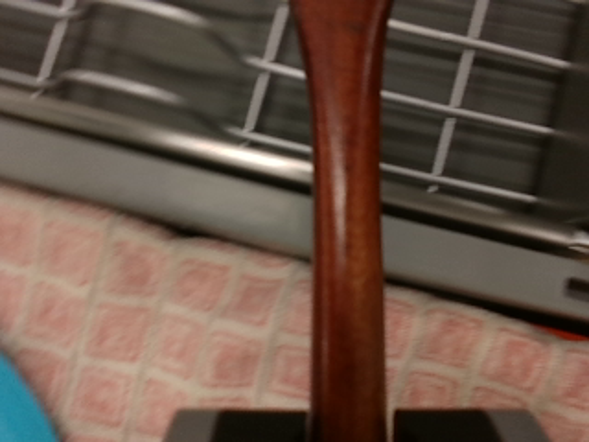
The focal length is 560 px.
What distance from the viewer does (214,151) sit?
16.8 centimetres

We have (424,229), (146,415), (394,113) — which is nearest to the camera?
(424,229)

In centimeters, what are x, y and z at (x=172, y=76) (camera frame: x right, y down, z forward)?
(-6.1, -6.6, 26.2)

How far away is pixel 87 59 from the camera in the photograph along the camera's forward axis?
0.863 ft

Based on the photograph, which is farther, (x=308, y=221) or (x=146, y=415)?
(x=146, y=415)

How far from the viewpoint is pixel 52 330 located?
189 millimetres

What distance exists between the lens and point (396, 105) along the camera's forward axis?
0.842 ft

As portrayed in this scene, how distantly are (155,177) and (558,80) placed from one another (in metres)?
0.183

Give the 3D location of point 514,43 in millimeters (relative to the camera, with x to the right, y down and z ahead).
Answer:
(95, -80, 256)

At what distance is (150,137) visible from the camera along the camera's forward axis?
0.553 ft

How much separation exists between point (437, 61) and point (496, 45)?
2.7cm

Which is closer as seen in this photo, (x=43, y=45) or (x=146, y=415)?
(x=146, y=415)

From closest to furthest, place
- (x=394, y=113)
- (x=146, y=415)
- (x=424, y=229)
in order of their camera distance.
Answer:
(x=424, y=229) → (x=146, y=415) → (x=394, y=113)

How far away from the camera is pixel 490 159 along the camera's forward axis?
252mm

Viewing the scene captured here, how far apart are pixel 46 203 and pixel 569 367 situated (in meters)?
0.173

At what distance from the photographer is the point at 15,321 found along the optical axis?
188 mm

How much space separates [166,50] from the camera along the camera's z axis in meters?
0.263

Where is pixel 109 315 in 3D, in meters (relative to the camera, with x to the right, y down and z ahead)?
(-0.065, 0.032, 0.189)

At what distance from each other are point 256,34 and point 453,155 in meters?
0.107

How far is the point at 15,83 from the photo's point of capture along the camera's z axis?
25.2 cm

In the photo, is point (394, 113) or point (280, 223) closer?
point (280, 223)

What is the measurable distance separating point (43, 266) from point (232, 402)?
7.7 centimetres

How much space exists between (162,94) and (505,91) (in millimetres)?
150
